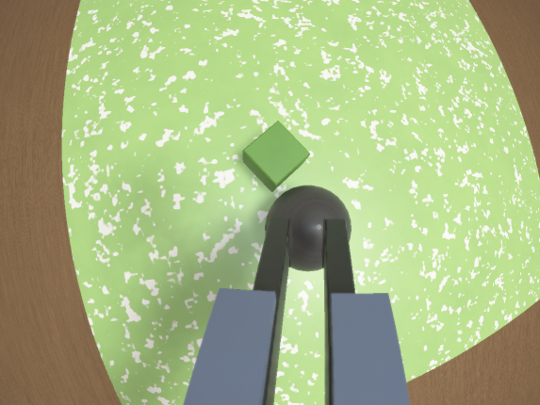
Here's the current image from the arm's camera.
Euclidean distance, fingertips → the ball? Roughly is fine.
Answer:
29 mm
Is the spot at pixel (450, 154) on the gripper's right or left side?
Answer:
Right
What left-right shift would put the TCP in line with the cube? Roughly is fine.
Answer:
Left 27 mm
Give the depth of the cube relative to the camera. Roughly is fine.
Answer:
215 mm
